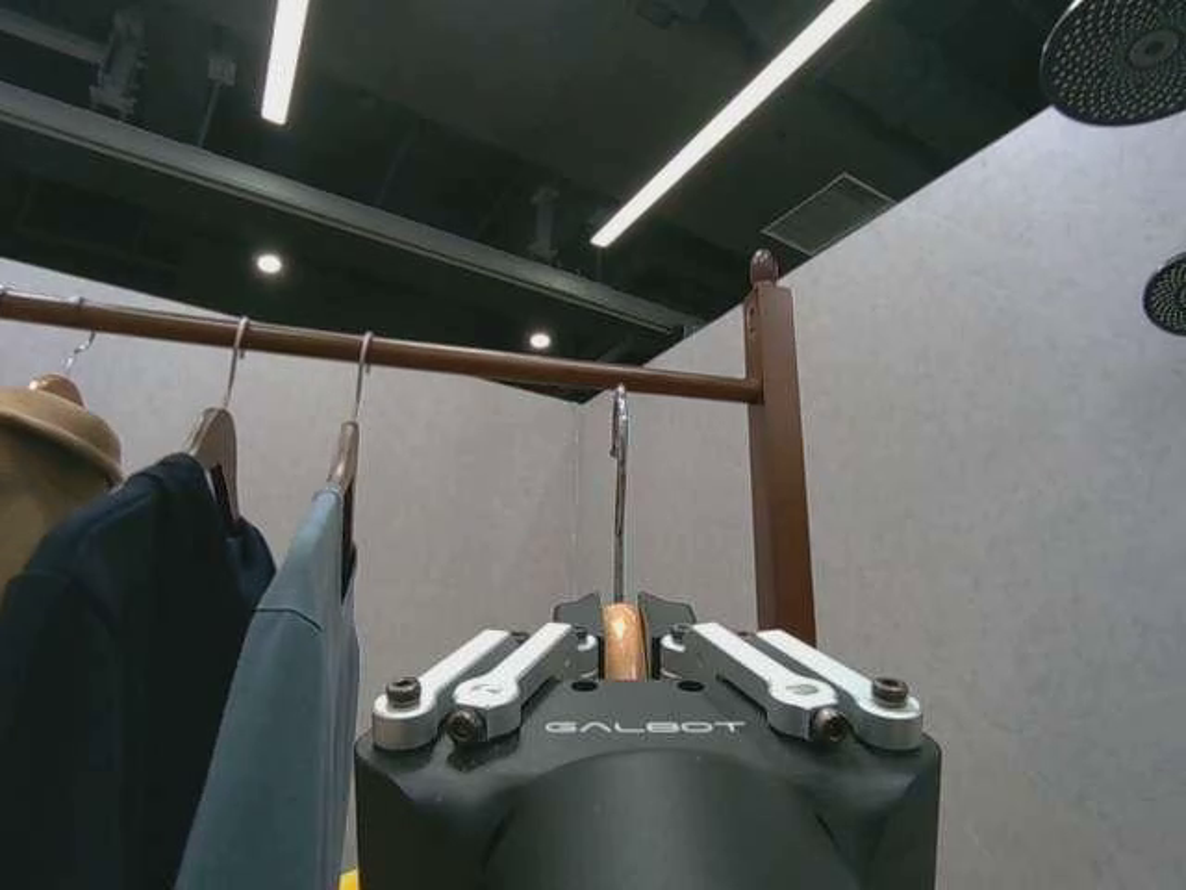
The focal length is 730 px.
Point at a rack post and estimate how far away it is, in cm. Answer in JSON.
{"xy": [775, 421], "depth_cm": 64.5}
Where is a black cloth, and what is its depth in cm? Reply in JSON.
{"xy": [125, 616], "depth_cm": 34.2}
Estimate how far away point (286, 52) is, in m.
3.154
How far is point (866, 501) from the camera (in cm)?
148.4
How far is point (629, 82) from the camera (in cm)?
320.3
